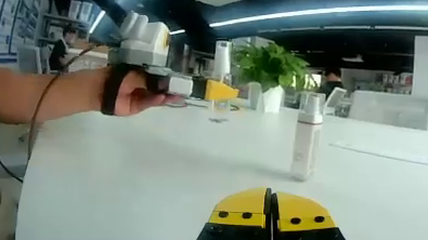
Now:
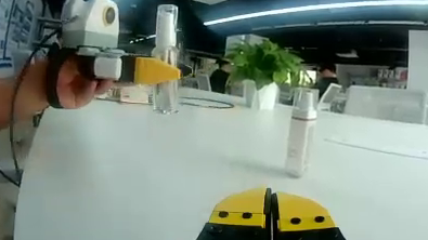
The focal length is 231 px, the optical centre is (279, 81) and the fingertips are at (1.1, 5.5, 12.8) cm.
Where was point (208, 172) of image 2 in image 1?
[215, 175]
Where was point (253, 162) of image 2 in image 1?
[257, 165]
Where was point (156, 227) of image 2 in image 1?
[158, 229]
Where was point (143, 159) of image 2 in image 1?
[150, 161]
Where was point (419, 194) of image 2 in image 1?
[424, 199]
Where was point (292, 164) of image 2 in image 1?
[297, 168]
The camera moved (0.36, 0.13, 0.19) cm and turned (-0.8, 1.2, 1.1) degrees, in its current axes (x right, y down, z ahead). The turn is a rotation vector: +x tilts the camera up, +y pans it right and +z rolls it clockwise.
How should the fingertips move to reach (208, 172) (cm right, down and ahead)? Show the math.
In image 1: (215, 175)
Lens distortion: too large to triangulate
Depth ≈ 27.3 cm
Right of the camera ≈ -9.2 cm
Down from the camera ≈ 11.9 cm
Offset = (right, down, depth) − fingertips = (-9.2, 11.9, 27.3) − (1.1, 5.5, 12.8) = (-10.3, 6.4, 14.5) cm
Between the fingers? no
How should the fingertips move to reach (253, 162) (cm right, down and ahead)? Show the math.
In image 1: (257, 165)
Lens distortion: small
Corrected for the turn = (257, 165) rotated by (0.8, -1.2, -1.1) degrees = (254, 162)
Disparity in x = 254 − 253 = 1 px, too small to triangulate
Depth ≈ 33.6 cm
Right of the camera ≈ -4.1 cm
Down from the camera ≈ 12.5 cm
Offset = (right, down, depth) − fingertips = (-4.1, 12.5, 33.6) − (1.1, 5.5, 12.8) = (-5.2, 7.0, 20.8) cm
Between the fingers? no
